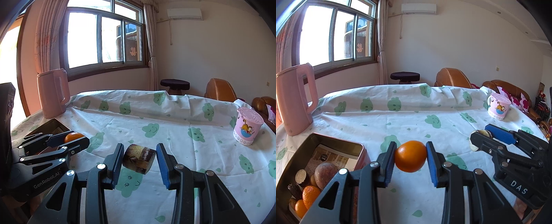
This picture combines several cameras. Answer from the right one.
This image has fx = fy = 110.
> Report the depth value at the dark stool at pixel (405,77). Roughly is fine. Answer in a sentence.
From the lens, the dark stool at pixel (405,77) is about 185 centimeters away.
> So how far away from us is the open tin box at pixel (333,141) in this picture? Roughly is fine. Answer in a sentence.
The open tin box at pixel (333,141) lies at roughly 16 centimeters from the camera.
> Could you work out the distance between the pink cartoon cup at pixel (498,107) and the dark stool at pixel (405,77)? Roughly is fine. Answer in a sentence.
The segment joining the pink cartoon cup at pixel (498,107) and the dark stool at pixel (405,77) has a length of 177 centimeters.
> is the pink cartoon cup at pixel (498,107) closer than 20 centimeters to the camera
no
